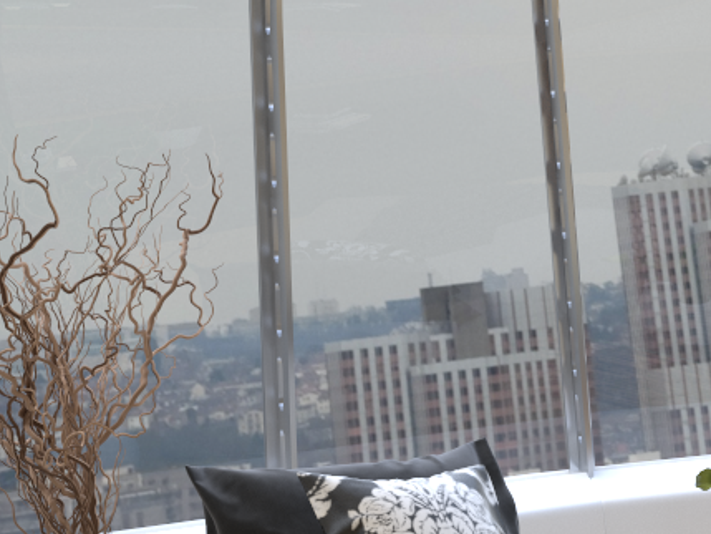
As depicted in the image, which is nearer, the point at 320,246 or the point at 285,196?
the point at 285,196

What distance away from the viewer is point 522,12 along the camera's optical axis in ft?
19.7

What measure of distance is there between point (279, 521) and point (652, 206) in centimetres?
246

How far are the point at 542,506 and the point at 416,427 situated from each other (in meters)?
0.67

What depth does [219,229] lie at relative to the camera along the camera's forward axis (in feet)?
19.4

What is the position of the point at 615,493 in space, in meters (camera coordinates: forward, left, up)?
(5.93, -1.05, -0.91)

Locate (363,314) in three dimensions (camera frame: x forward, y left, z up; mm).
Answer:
(6106, -38, -191)

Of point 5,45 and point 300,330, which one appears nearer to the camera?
point 5,45

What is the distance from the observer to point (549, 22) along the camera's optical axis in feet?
19.2

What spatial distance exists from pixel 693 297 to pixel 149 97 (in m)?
2.37

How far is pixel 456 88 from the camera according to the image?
6.02 metres

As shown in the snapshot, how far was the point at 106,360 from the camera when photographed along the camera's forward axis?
4805 mm

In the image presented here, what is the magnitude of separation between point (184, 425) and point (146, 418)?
15cm

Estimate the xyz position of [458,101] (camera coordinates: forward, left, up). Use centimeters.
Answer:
(603, -42, 68)

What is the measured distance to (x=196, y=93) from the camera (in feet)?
19.0

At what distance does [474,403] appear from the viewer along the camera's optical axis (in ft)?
20.6

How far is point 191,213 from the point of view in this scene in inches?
231

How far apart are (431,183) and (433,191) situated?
0.04 metres

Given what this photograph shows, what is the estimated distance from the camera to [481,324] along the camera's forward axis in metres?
6.23

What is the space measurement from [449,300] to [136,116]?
1482mm

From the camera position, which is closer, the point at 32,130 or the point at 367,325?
the point at 32,130
